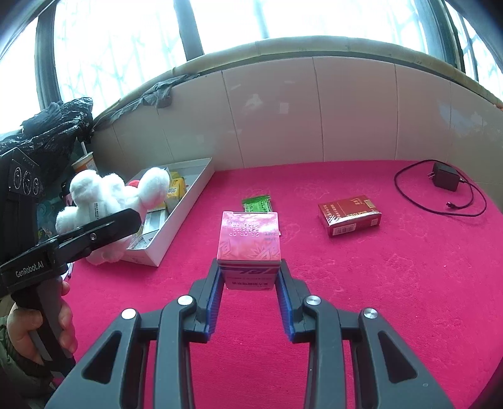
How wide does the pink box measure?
3cm
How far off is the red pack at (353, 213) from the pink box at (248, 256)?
20cm
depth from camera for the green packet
32cm
